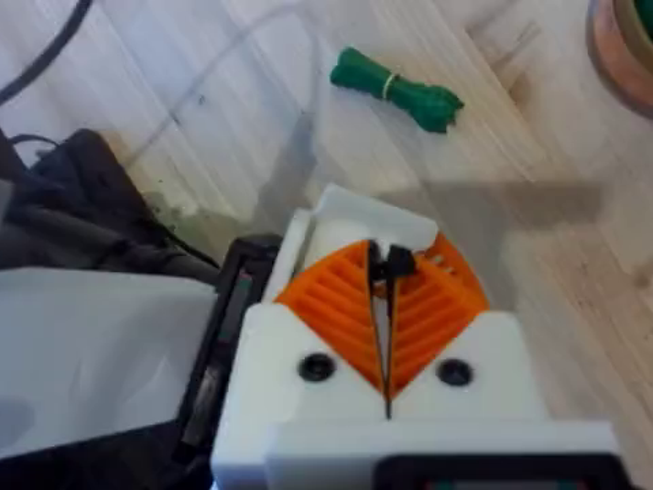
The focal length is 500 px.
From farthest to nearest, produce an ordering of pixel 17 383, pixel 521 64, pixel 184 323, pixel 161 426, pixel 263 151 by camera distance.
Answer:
1. pixel 263 151
2. pixel 521 64
3. pixel 161 426
4. pixel 184 323
5. pixel 17 383

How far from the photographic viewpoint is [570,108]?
1.153ft

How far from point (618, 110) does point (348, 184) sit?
0.681 feet

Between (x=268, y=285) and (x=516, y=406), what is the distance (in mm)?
112

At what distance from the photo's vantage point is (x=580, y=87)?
0.349m

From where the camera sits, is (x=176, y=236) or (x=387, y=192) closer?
(x=387, y=192)

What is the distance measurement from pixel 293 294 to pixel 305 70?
266mm

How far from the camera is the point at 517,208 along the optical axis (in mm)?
366

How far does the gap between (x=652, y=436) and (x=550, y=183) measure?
0.692 ft

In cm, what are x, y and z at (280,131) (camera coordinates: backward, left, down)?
(-39.8, 3.5, -9.0)

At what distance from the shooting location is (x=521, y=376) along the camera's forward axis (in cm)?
12.8

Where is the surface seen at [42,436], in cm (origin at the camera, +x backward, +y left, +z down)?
(-16.8, 8.9, 6.0)

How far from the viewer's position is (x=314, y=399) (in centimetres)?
13.1

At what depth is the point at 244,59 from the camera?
0.398 metres

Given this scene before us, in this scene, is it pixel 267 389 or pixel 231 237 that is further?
pixel 231 237

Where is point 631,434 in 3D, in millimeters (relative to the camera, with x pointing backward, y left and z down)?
(-365, -236, 147)

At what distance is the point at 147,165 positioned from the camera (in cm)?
42.3

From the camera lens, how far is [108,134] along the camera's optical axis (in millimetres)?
427

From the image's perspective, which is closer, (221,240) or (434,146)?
(434,146)

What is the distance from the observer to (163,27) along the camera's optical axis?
40.9 cm

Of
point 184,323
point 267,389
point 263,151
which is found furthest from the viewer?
point 263,151

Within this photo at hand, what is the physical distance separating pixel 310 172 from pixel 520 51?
18.3 centimetres

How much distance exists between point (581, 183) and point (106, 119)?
38.0cm
